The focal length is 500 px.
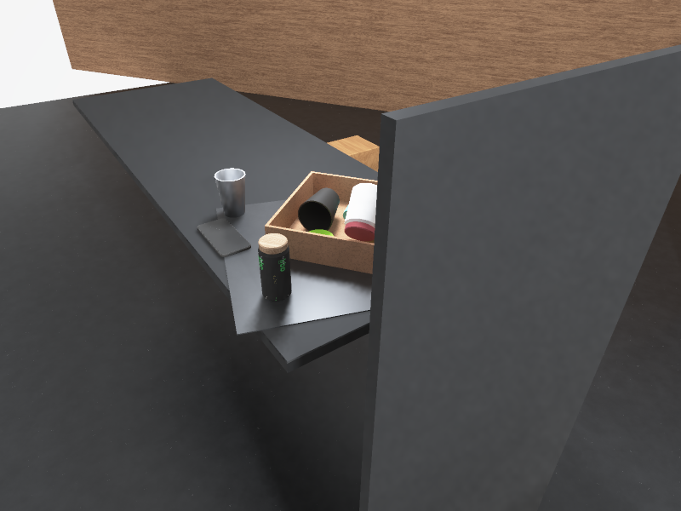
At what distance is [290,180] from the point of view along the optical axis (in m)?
1.474

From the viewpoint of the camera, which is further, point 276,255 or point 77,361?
point 77,361

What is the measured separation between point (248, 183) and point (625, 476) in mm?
1474

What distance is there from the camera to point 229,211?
50.09 inches

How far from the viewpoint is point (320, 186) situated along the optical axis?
135.1 cm

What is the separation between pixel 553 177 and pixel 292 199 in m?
0.726

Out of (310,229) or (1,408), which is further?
(1,408)

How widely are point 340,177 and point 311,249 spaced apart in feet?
0.975

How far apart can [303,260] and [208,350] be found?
3.451 feet

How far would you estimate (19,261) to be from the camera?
249.9 centimetres

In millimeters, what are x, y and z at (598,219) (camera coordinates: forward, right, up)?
(734, 378, 53)

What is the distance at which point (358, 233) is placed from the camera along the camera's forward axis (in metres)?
1.074

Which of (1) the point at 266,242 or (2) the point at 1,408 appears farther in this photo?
(2) the point at 1,408

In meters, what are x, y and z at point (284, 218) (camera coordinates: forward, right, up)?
(1.197, -0.133, 0.089)

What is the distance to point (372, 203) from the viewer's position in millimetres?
1065

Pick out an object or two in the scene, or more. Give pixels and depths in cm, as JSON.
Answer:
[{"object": "cup", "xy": [231, 191], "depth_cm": 123.3}, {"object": "jar", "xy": [275, 266], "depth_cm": 95.4}]

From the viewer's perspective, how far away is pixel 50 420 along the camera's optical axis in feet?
5.651

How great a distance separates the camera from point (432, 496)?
879 millimetres
